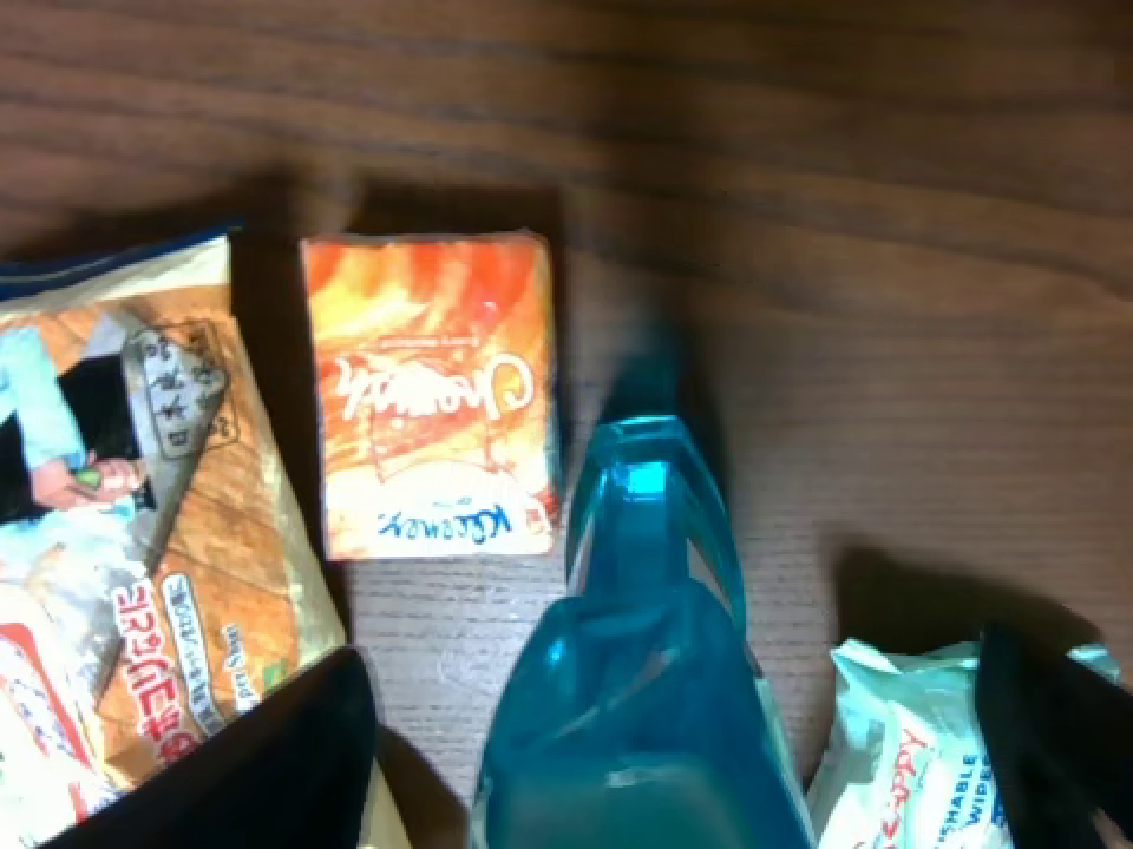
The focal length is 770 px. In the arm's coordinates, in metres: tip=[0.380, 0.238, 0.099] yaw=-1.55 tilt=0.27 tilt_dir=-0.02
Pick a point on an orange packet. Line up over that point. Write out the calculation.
Orange packet: at (433, 326)
Spot straight below the gripper: (652, 702)
Gap right in the picture ≈ -0.046 m
Gap up in the picture ≈ 0.044 m
Picture right, in the arm's axes = (cos(yaw), sin(yaw)) = (cos(-1.55), sin(-1.55)) = (0.021, -1.000)
Picture up, in the arm's axes = (-sin(yaw), cos(yaw)) = (1.000, 0.021)
Move = gap right × picture right + gap up × picture up = -0.046 × (0.021, -1.000) + 0.044 × (1.000, 0.021) = (0.043, 0.047) m
New position = tip + move = (0.380, 0.238) + (0.043, 0.047) = (0.423, 0.285) m
Distance to move = √(0.043² + 0.047²) = 0.064 m
Lined up before the move (within 0.02 m)? 0.064 ≥ 0.02, so no
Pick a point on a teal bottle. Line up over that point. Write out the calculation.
Teal bottle: at (638, 762)
Spot straight below the gripper: (652, 702)
Gap right in the picture ≈ -0.001 m
Gap up in the picture ≈ 0.005 m, ignoring height (the point only appears below the landing spot because of the viewpoint)
Picture right, in the arm's axes = (cos(yaw), sin(yaw)) = (cos(-1.55), sin(-1.55)) = (0.021, -1.000)
Picture up, in the arm's axes = (-sin(yaw), cos(yaw)) = (1.000, 0.021)
Move = gap right × picture right + gap up × picture up = -0.001 × (0.021, -1.000) + 0.005 × (1.000, 0.021) = (0.005, 0.001) m
New position = tip + move = (0.380, 0.238) + (0.005, 0.001) = (0.385, 0.239) m
Distance to move = √(0.005² + 0.001²) = 0.005 m
Lined up before the move (within 0.02 m)? 0.005 < 0.02, so yes
